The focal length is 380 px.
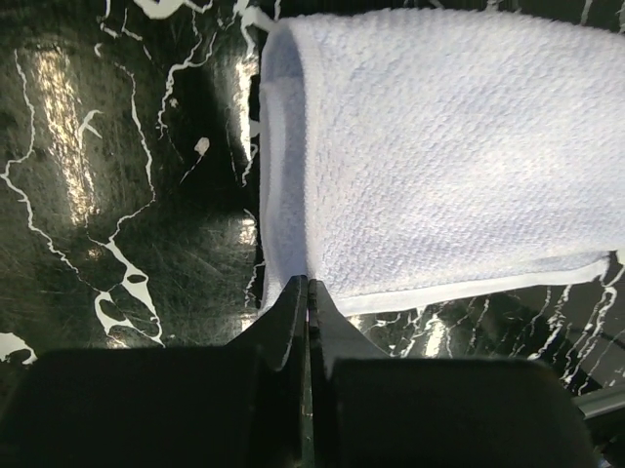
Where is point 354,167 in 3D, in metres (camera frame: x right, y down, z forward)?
(0.016, -0.028, 0.152)

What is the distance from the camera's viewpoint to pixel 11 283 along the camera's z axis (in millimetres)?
148

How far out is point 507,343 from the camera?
0.29 m

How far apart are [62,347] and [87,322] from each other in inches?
0.86

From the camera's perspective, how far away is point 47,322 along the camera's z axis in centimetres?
16.1

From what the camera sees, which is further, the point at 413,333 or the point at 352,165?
the point at 413,333

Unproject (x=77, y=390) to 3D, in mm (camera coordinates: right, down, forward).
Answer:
(-20, 13, 31)

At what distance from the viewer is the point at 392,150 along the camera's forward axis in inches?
6.06

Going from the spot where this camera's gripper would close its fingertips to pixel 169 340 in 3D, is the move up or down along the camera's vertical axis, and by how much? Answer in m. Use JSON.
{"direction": "down", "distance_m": 0.032}

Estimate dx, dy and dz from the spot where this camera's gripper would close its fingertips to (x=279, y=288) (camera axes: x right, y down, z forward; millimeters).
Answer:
(-14, 4, 25)

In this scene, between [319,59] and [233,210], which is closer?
[319,59]

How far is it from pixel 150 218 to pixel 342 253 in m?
0.08

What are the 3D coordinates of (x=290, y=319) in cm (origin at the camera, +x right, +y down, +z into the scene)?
(-0.6, 2.1, 9.6)

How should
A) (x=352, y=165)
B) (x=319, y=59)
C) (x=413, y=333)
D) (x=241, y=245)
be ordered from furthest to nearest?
(x=413, y=333) > (x=241, y=245) > (x=352, y=165) > (x=319, y=59)

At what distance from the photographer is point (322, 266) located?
0.16m

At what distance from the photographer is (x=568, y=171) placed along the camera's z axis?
0.18 m

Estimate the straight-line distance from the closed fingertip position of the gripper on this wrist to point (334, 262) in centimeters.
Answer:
2.1

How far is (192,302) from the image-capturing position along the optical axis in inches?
7.09

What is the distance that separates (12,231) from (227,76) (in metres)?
0.10

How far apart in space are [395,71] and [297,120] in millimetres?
41

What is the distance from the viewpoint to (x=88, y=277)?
0.16m

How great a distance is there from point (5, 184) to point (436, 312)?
22.7cm

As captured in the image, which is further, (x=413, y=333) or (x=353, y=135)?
(x=413, y=333)

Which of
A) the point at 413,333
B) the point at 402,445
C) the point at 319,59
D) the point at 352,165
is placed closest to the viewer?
the point at 402,445

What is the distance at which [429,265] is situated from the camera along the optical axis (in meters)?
0.18

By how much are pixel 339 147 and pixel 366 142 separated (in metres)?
0.01

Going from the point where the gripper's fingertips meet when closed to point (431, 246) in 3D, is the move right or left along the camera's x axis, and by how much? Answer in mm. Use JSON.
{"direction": "right", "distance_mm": 57}
